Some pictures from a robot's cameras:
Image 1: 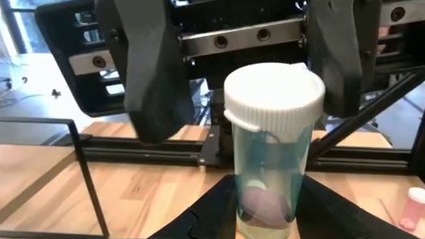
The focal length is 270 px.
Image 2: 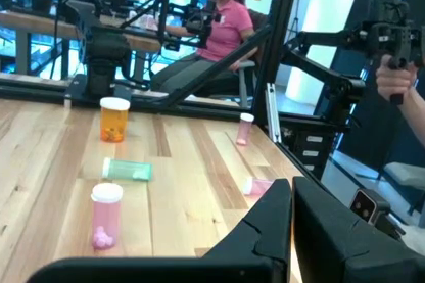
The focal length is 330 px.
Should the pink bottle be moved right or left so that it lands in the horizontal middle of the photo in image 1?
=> Left.
